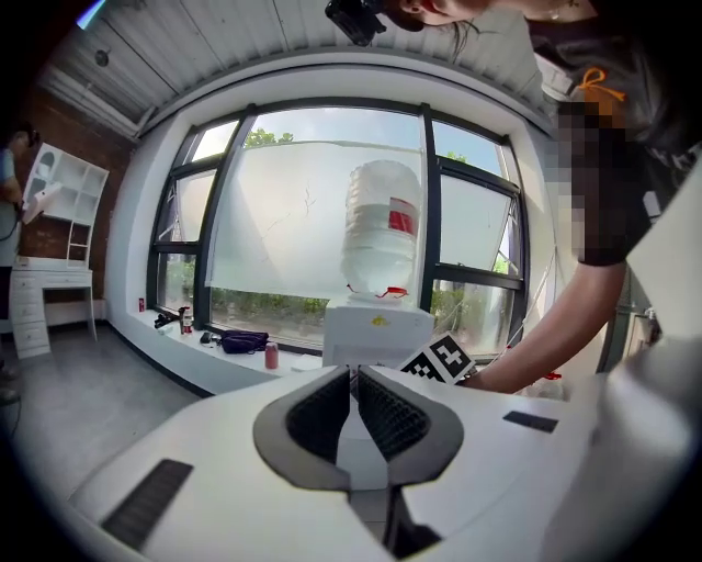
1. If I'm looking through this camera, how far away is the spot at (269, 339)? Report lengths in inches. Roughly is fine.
43 in
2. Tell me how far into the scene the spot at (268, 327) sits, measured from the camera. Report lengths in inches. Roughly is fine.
46 in
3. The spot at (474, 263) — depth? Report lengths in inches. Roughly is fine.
42 in
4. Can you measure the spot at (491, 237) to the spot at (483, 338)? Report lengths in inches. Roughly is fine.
33 in
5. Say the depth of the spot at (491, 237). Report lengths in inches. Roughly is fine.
41 in
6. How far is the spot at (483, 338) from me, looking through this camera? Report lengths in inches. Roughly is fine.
46 in
